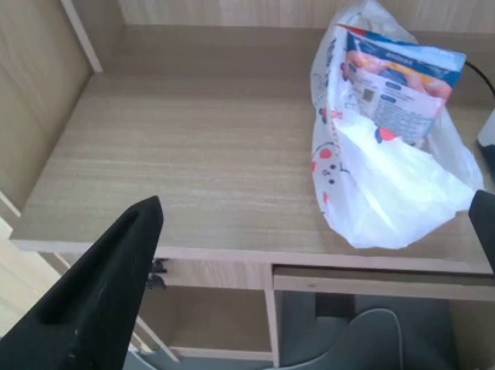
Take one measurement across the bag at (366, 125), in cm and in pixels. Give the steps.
Actual size ≈ 16.8 cm
Opposite edges: (312, 134), (448, 114)
Size in pixels = √((448 - 312)² + (134 - 114)²) = 137 px
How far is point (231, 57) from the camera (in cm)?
65.2
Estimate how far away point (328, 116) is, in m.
0.414
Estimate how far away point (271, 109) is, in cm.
58.1
